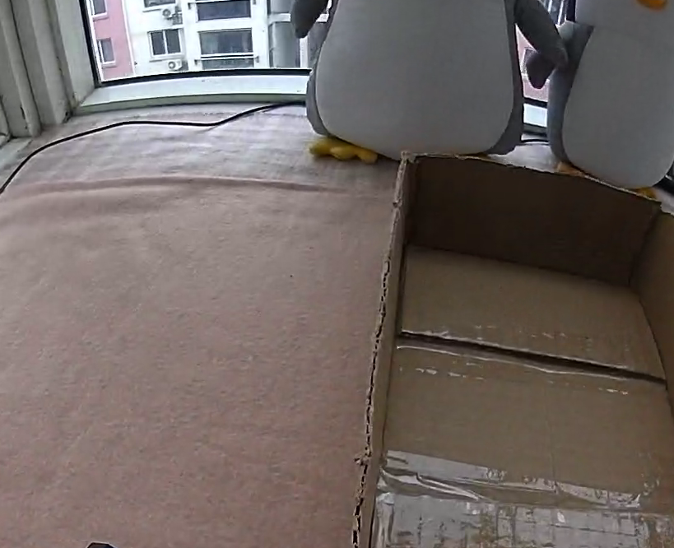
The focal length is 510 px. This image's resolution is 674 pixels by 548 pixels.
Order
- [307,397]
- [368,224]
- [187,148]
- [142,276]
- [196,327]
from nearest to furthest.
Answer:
[307,397] < [196,327] < [142,276] < [368,224] < [187,148]

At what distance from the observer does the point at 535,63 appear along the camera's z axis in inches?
15.50

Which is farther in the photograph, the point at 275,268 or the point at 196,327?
the point at 275,268

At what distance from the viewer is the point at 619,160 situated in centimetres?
39.4

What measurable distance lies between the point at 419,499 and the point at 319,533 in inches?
1.65

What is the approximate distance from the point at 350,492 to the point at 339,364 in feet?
0.224

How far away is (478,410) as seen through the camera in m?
0.218

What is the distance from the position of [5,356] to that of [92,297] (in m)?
0.064

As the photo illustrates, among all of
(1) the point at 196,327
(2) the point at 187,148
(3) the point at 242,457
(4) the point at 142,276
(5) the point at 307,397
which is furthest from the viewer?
(2) the point at 187,148

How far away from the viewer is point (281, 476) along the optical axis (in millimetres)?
194

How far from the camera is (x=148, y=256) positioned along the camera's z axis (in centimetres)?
31.0

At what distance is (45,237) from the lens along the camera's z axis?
0.333 meters

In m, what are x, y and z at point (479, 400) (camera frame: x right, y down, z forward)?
(0.066, 0.056, 0.223)

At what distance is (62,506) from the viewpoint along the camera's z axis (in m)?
0.178

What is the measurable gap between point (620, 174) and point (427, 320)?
0.279 metres

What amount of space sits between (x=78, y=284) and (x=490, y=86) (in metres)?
0.329

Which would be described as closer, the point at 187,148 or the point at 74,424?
the point at 74,424

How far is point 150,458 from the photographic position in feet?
0.651

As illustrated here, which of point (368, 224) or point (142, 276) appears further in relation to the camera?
point (368, 224)

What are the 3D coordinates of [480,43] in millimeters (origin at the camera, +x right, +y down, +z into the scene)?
(108, -184, 355)

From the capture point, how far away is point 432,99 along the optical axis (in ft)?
1.234

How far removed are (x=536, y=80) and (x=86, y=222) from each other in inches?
14.95

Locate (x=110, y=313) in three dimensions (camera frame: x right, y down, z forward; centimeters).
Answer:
(-12.8, 1.7, 27.0)
